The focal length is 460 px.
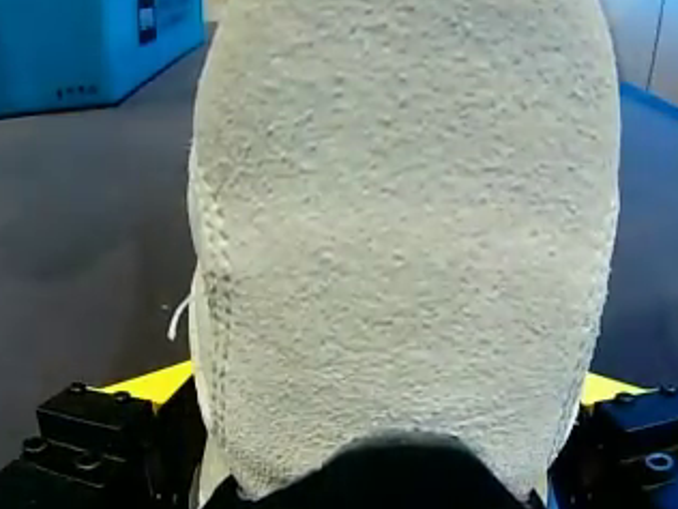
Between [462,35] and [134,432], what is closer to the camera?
[462,35]

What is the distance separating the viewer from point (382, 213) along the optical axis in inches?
2.15

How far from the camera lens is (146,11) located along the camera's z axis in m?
0.42

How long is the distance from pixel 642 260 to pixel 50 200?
32.8 cm

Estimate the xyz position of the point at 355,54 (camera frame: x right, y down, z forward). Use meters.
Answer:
(0.002, -0.023, 0.049)

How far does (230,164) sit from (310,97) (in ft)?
0.04

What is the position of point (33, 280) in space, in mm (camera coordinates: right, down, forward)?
(-141, 16, 175)

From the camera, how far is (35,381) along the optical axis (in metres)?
0.13

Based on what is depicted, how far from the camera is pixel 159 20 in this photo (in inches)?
18.28

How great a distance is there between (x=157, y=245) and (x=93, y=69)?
274 millimetres

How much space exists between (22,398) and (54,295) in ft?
0.18

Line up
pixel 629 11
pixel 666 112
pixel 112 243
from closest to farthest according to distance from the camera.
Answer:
1. pixel 112 243
2. pixel 666 112
3. pixel 629 11

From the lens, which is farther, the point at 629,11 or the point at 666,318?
the point at 629,11

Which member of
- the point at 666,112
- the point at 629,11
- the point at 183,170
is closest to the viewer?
the point at 183,170

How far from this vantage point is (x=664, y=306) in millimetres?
159

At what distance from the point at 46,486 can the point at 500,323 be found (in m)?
0.07

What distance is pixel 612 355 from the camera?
5.57 inches

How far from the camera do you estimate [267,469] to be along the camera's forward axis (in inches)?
2.66

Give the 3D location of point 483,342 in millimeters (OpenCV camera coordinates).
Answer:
(19, 12, 58)

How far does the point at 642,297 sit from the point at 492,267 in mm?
157

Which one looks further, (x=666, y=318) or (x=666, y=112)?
(x=666, y=112)

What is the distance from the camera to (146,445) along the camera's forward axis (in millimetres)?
73

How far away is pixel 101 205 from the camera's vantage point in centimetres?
23.1
